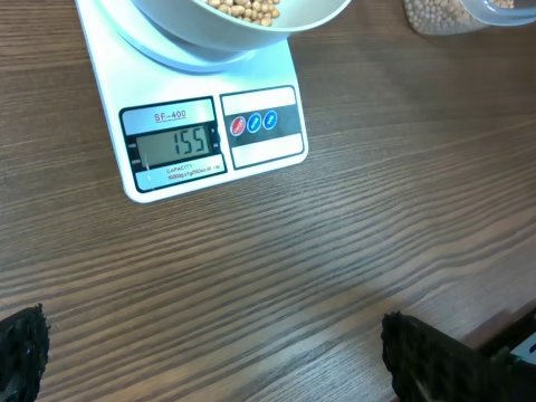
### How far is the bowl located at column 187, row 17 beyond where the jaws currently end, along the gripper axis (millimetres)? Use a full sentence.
The approach-axis offset between the TCP and the bowl located at column 187, row 17 is 136 mm.

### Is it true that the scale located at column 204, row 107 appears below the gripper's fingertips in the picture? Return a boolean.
False.

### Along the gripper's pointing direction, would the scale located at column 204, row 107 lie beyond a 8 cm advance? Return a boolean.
true

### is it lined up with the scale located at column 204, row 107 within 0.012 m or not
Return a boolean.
false

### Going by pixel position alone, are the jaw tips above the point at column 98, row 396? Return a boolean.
True.

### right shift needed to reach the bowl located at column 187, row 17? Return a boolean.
false

